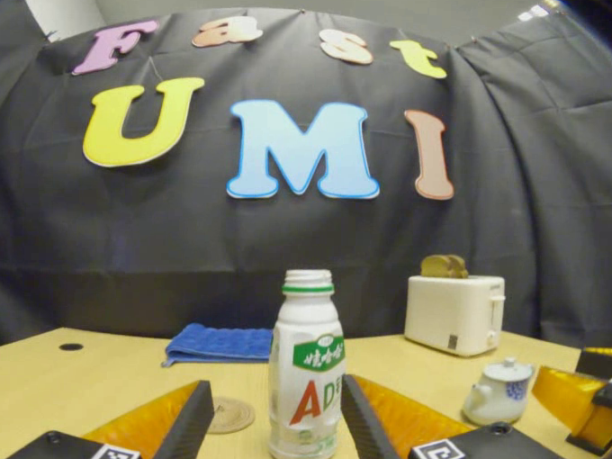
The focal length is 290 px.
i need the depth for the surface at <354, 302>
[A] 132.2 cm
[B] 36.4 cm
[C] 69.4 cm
C
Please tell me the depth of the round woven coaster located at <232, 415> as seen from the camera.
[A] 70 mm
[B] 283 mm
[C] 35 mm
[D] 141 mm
B
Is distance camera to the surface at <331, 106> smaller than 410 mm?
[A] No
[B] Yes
A
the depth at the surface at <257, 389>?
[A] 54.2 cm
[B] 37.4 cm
B
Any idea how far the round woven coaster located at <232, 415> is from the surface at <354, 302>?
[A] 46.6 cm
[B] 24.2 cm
A
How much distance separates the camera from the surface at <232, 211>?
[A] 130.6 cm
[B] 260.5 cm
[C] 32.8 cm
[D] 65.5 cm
D
